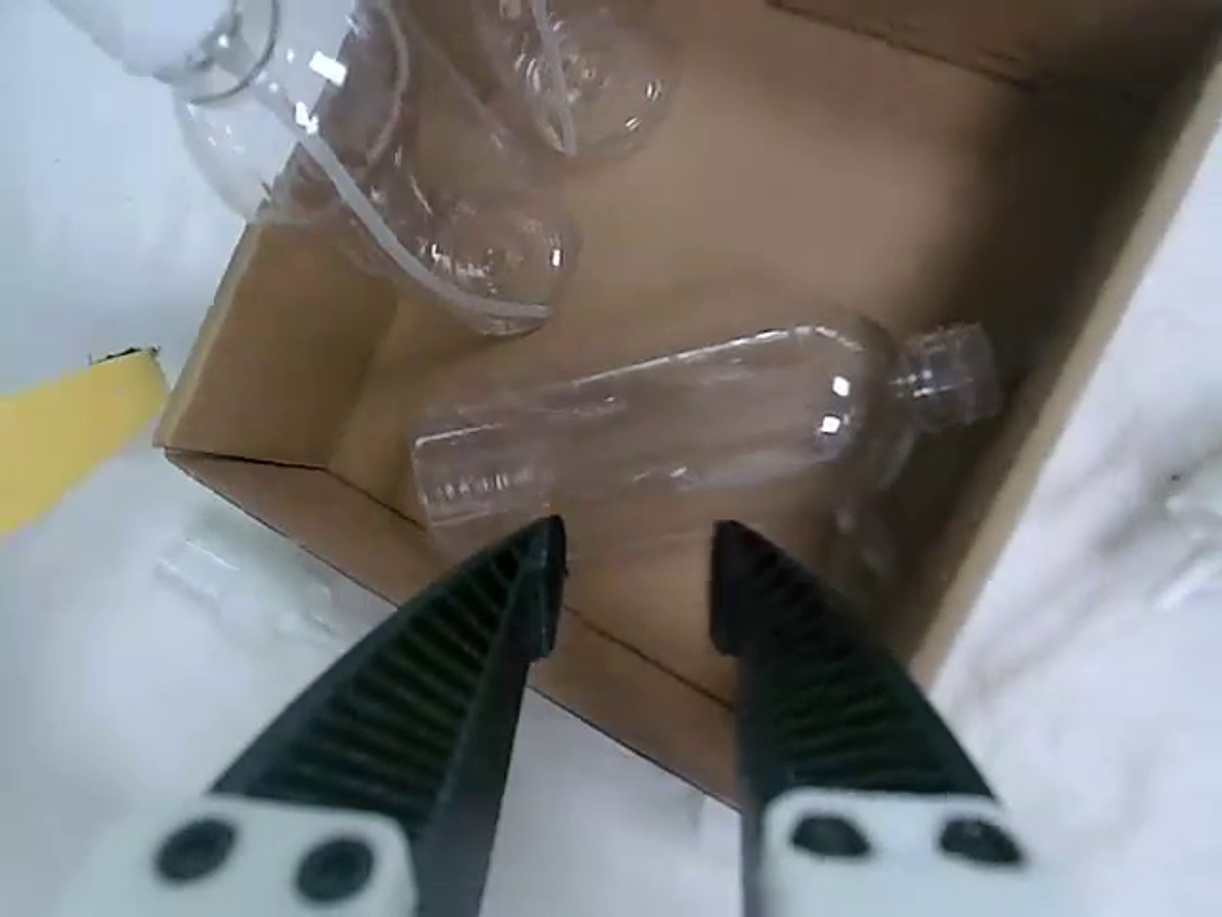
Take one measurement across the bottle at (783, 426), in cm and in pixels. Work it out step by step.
Actual size ≈ 13.8 cm
Endpoints: (424, 510), (992, 378)
Size in pixels = sqrt((992 - 424)^2 + (510 - 378)^2) = 583 px
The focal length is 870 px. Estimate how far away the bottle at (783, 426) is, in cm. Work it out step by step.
Depth = focal length * actual size / size in pixels = 870 * 13.8 / 583 = 20.6 cm
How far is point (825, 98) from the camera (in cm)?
20.7
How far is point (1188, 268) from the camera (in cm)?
17.9
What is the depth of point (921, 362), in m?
0.189
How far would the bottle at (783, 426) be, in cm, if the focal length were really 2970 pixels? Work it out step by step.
Depth = focal length * actual size / size in pixels = 2970 * 13.8 / 583 = 70.3 cm
